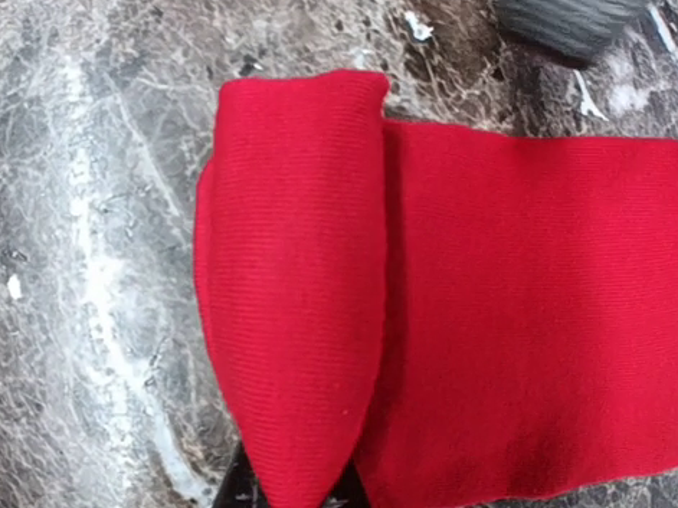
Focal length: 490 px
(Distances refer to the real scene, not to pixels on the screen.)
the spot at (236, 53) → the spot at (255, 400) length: 2.8 inches.
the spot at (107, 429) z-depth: 3.4 inches.
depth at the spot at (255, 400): 2.6 inches.
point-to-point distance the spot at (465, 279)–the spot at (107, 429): 3.1 inches.
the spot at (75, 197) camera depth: 3.6 inches.
